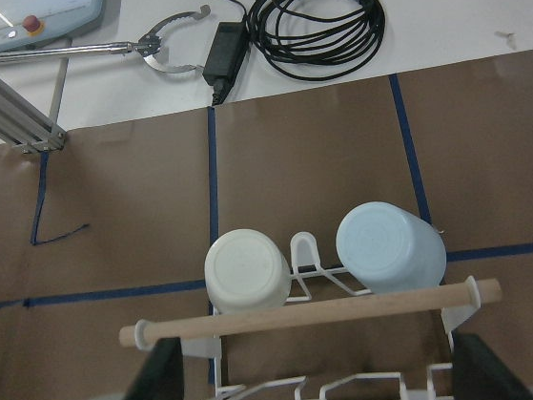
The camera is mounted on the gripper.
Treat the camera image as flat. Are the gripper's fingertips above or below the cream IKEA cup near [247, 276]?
below

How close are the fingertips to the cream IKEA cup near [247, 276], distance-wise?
6.5in

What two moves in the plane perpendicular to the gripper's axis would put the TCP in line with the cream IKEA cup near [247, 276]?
1.5in left; 1.0in down

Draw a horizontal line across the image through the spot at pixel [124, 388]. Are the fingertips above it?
yes

